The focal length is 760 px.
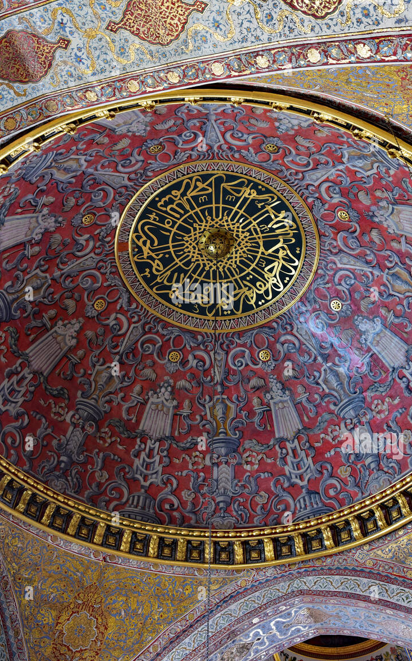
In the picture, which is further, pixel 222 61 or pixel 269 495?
pixel 269 495

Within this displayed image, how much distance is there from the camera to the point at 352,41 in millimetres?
4745

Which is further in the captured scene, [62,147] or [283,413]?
[283,413]

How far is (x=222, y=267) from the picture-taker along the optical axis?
9344 mm

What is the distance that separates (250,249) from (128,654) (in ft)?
16.1

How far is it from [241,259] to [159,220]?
44.0 inches

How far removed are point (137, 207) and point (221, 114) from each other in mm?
1735

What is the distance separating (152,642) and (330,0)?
7.15m

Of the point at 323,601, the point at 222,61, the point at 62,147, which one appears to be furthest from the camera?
the point at 323,601

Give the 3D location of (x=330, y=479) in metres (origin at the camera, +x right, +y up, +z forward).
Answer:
(1.52, -1.82, 9.35)

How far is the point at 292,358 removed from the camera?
971 centimetres

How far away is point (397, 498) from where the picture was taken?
8.69 metres

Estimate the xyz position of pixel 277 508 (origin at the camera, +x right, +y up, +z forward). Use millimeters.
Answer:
(876, -2189, 9438)

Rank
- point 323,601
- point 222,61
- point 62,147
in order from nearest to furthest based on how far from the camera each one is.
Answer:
1. point 222,61
2. point 62,147
3. point 323,601

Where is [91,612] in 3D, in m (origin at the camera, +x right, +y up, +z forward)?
(-1.32, -3.26, 8.85)

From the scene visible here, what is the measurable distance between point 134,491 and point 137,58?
5934mm

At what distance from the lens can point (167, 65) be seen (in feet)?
16.5

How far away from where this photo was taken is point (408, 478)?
28.4ft

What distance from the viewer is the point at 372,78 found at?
207 inches

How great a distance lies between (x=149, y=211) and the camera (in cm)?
882

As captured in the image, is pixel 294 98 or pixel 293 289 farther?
pixel 293 289

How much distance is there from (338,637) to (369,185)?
27.8ft

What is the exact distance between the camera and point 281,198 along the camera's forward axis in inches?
342
